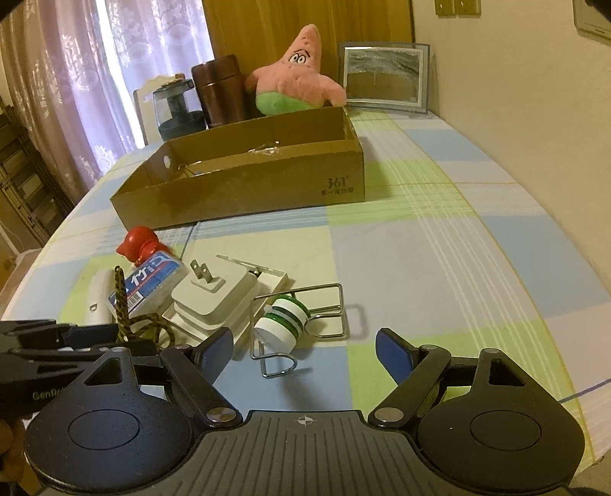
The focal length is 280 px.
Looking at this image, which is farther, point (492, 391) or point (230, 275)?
point (230, 275)

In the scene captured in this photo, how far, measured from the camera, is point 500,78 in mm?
288

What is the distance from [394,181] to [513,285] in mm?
205

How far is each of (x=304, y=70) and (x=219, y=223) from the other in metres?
0.408

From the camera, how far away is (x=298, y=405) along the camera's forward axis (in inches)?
6.81

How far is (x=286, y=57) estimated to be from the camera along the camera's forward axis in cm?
52.0

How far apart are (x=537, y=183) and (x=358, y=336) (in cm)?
33.0

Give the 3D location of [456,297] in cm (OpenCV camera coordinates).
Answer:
(12.6, 2.8, 21.4)

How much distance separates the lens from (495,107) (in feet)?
1.082

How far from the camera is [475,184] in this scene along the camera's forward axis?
0.328 metres

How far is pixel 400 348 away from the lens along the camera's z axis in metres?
0.103

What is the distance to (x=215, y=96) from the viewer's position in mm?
537

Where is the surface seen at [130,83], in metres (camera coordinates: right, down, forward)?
(-0.997, -1.031, 1.165)

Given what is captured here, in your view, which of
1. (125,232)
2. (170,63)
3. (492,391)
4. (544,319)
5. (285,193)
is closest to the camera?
(492,391)

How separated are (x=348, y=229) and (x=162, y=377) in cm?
24.6

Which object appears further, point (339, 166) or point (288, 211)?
point (288, 211)

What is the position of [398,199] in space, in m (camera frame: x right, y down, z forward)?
(0.111, -0.076, 0.323)

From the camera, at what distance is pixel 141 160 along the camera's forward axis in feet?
1.977

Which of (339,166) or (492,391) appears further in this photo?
(339,166)

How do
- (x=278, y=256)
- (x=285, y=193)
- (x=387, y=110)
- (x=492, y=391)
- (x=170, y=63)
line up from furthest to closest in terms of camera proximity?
(x=170, y=63)
(x=387, y=110)
(x=285, y=193)
(x=278, y=256)
(x=492, y=391)

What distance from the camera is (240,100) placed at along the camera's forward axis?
0.567m

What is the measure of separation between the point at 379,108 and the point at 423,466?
2.232ft

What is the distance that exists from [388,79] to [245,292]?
0.581 metres
